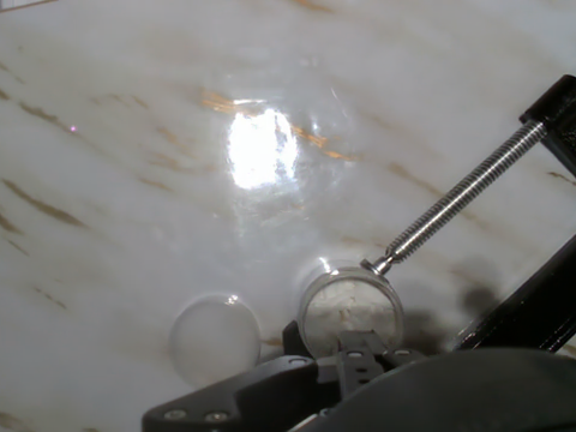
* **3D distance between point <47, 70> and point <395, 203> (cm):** 27.8
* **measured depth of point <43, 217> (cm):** 40.2
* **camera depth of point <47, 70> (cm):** 40.3
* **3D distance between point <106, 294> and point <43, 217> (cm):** 7.4
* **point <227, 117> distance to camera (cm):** 40.2
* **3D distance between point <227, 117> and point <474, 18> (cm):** 19.3
